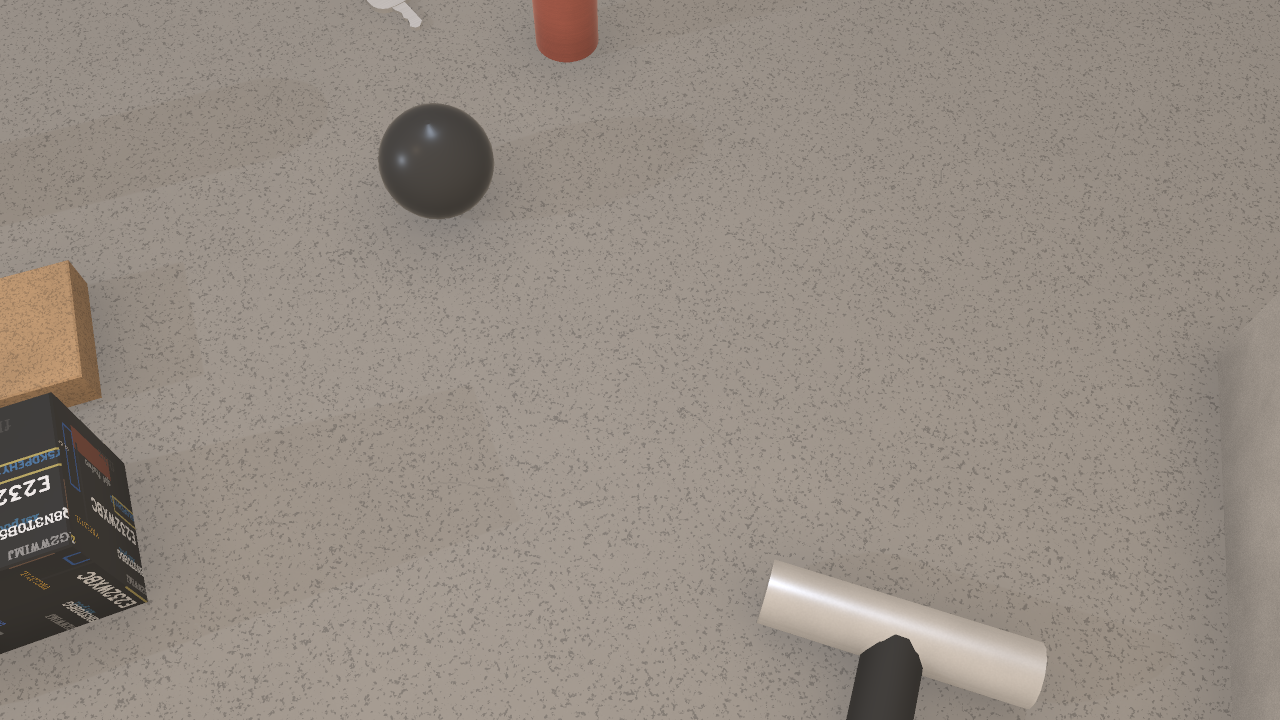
[request] what is distance of the hammer at pixel (x=900, y=643) to the camera
[reply] Around 40.5 centimeters.
[request] Quick one: the ball at pixel (x=436, y=161) nearer the lens than the spot at (x=235, y=668)? Answer yes or no.
[reply] No
[request] What's the depth of the spot at (x=1007, y=658) in this frame?
[reply] 40.2 centimeters or so.
[request] Depth check: which is nearer the camera, the spot at (x=49, y=600) or the spot at (x=415, y=120)?
[reply] Going with the spot at (x=49, y=600).
[request] Tell me: the spot at (x=1261, y=687) or the spot at (x=431, y=168), which is nearer the camera?
[reply] The spot at (x=1261, y=687).
[request] Compute the depth of the spot at (x=646, y=649) in camera coordinates.
[reply] I'd estimate 42.8 centimeters.
[request] From the spot at (x=431, y=168), how far is the ball at pixel (x=436, y=161)?
[reply] Roughly 0.4 centimeters.
